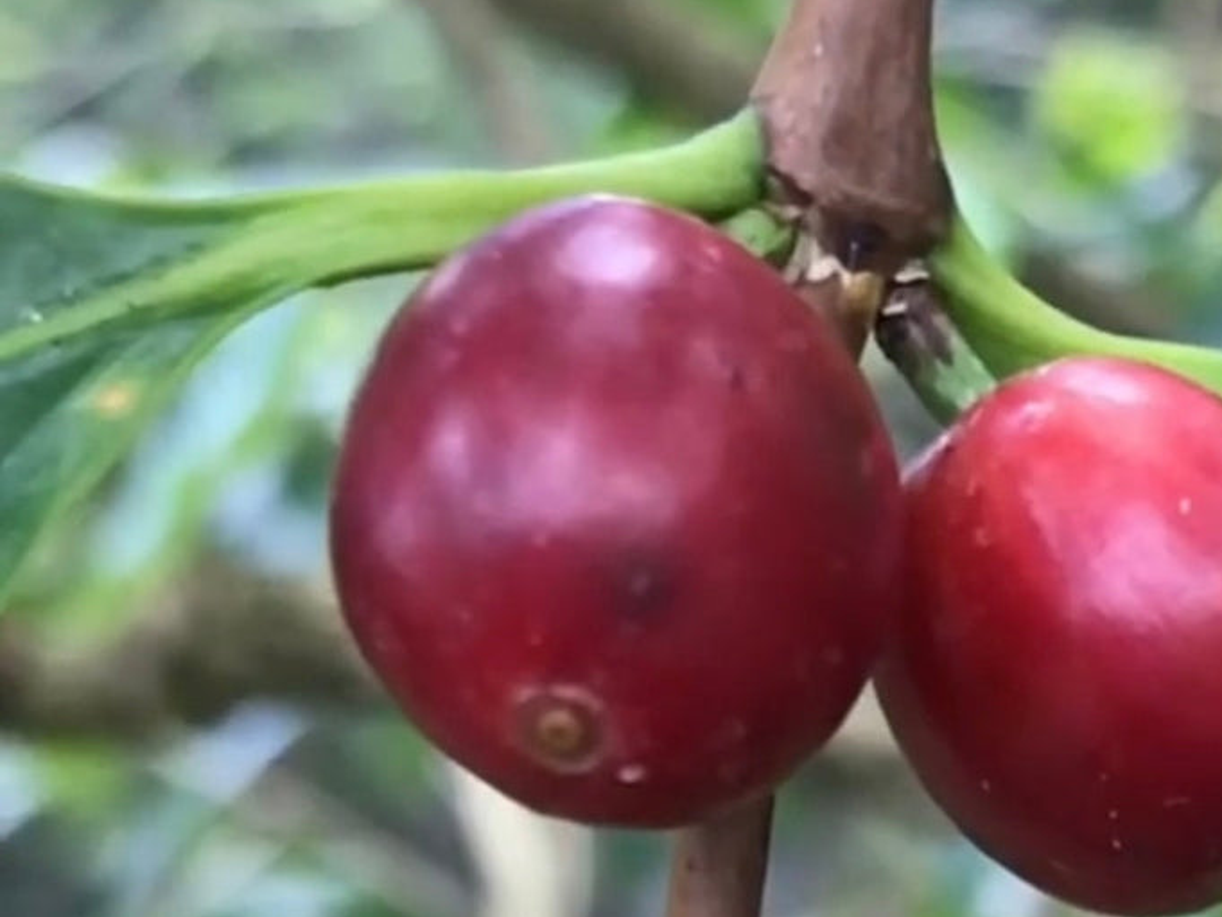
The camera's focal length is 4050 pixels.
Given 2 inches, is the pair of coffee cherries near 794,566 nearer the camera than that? No
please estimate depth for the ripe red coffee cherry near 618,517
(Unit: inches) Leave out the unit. 3.8
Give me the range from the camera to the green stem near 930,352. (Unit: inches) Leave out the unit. 4.4
